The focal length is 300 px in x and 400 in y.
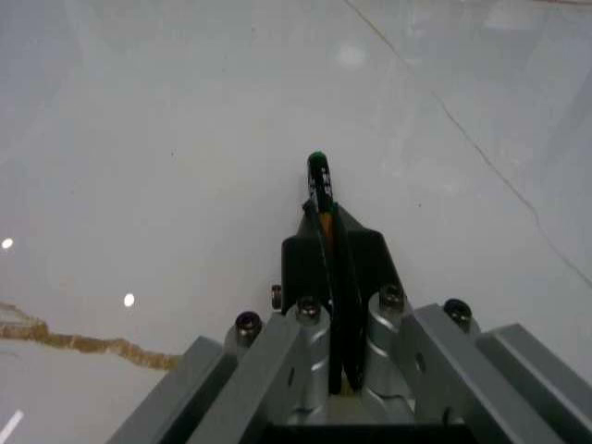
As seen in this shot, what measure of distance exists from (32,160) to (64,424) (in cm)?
10.9

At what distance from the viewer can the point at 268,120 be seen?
165mm

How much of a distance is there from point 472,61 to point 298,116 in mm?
119

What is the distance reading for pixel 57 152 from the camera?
15.2 centimetres

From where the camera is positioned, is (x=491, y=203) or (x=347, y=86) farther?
(x=347, y=86)

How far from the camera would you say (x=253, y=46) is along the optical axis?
199mm

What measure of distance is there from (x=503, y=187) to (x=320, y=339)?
11.2 centimetres

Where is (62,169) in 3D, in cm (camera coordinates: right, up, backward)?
(-11.4, 1.9, -14.7)

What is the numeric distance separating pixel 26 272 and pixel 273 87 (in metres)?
0.14

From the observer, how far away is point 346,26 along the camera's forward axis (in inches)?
8.36

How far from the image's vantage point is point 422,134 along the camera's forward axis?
0.514ft

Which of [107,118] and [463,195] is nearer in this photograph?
[463,195]

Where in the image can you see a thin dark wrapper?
[320,190]

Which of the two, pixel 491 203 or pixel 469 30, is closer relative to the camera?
pixel 491 203

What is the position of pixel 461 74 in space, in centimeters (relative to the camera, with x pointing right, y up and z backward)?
(10.4, 6.8, -18.3)

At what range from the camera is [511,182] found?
140 mm

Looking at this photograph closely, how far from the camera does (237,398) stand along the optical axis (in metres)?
0.06

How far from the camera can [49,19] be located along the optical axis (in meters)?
0.22
